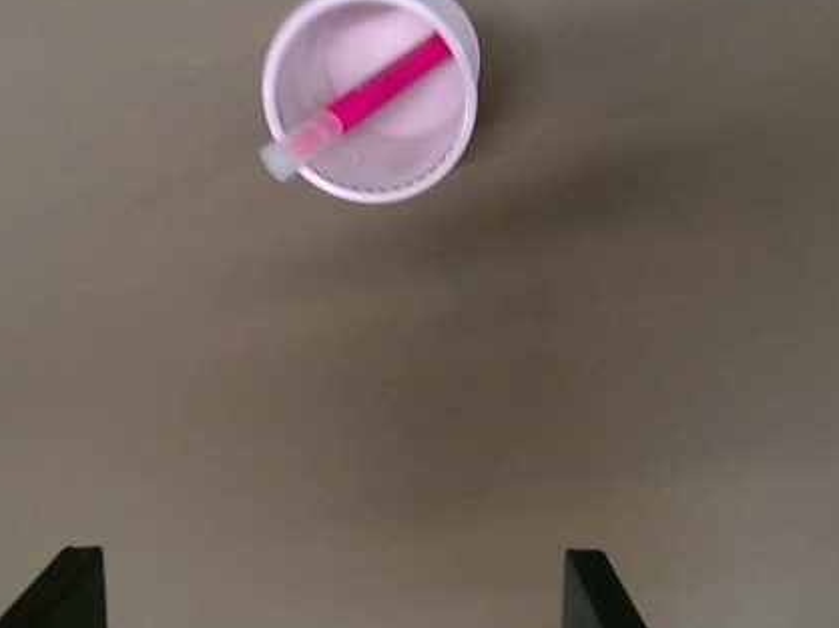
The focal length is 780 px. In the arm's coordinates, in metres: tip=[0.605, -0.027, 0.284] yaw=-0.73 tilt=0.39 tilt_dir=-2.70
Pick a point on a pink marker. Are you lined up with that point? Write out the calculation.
Pink marker: at (348, 111)
Going straight down, the gripper lands at: (451, 158)
Error right in the image: about -0.039 m
Error up in the image: about 0.044 m
Image right, in the arm's axes = (cos(yaw), sin(yaw)) = (cos(-0.73), sin(-0.73)) = (0.745, -0.667)
Image up, in the arm's axes = (-sin(yaw), cos(yaw)) = (0.667, 0.745)
Move = error right * image right + error up * image up = -0.039 * (0.745, -0.667) + 0.044 * (0.667, 0.745) = (0.000, 0.059) m
Target = tip + move = (0.605, -0.027) + (0.000, 0.059) = (0.605, 0.032) m
Distance to move = sqrt(0.000^2 + 0.059^2) = 0.059 m
Lined up (within 0.02 m)? 0.059 >= 0.02, so no
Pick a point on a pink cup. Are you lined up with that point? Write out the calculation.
Pink cup: at (352, 31)
Going straight down, the gripper lands at: (451, 158)
Error right in the image: about -0.051 m
Error up in the image: about 0.067 m
Image right, in the arm's axes = (cos(yaw), sin(yaw)) = (cos(-0.73), sin(-0.73)) = (0.745, -0.667)
Image up, in the arm's axes = (-sin(yaw), cos(yaw)) = (0.667, 0.745)
Move = error right * image right + error up * image up = -0.051 * (0.745, -0.667) + 0.067 * (0.667, 0.745) = (0.007, 0.084) m
Target = tip + move = (0.605, -0.027) + (0.007, 0.084) = (0.612, 0.057) m
Distance to move = sqrt(0.007^2 + 0.084^2) = 0.084 m
Lined up (within 0.02 m)? 0.084 >= 0.02, so no
